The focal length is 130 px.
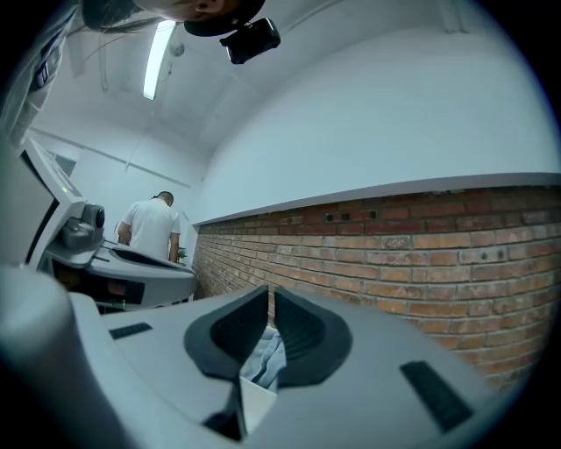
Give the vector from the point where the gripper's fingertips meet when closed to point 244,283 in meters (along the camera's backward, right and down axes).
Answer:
(-0.810, -0.216, 0.384)

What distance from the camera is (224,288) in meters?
1.10

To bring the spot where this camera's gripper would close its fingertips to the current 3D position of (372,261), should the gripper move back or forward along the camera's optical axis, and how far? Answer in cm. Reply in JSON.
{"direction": "forward", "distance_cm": 32.1}

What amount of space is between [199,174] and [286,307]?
290.0 centimetres

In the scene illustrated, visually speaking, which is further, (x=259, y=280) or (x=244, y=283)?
(x=244, y=283)

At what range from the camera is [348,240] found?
0.52 metres

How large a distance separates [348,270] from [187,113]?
2942 millimetres

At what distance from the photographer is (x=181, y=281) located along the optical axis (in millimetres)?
108

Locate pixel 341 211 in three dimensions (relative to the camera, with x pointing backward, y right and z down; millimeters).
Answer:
(-568, 303, -58)

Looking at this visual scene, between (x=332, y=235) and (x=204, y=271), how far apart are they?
1616 millimetres

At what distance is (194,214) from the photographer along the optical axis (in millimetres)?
2129

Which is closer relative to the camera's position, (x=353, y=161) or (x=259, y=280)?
(x=353, y=161)

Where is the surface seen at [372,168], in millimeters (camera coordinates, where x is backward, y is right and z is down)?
(-376, 333, -192)

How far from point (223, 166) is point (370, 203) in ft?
5.58

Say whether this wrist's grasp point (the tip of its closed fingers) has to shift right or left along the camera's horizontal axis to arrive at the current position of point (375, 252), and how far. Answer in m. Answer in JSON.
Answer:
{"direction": "right", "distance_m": 0.390}

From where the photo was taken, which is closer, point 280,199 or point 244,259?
point 280,199

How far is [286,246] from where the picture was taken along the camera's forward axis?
744mm

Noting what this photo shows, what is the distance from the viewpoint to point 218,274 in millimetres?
1242

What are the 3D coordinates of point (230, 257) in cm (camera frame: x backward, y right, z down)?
(-114.8, -40.1, 29.8)

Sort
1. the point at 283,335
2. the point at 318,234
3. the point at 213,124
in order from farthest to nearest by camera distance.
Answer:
the point at 213,124 > the point at 318,234 > the point at 283,335

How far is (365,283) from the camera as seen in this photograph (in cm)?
42.5

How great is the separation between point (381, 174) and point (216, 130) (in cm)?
264.5

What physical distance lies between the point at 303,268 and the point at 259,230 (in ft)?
1.46

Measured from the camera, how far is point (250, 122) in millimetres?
1381

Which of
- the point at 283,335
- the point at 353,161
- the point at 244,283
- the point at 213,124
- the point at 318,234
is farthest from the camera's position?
the point at 213,124

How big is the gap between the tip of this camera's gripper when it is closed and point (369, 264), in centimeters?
50.3

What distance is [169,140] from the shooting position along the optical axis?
5.981 ft
